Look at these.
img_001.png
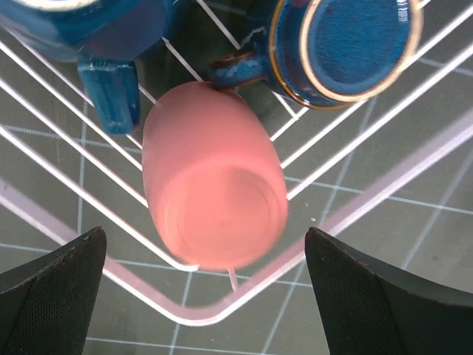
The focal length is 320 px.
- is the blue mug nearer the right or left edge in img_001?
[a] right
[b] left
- [a] right
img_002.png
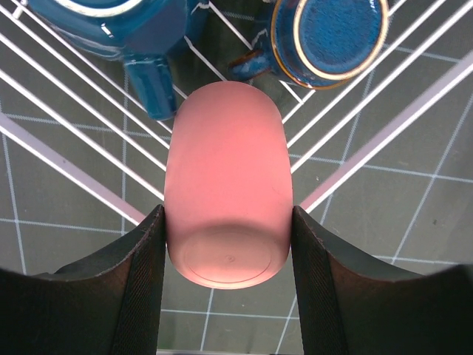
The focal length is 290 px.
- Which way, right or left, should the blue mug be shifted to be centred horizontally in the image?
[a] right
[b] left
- [a] right
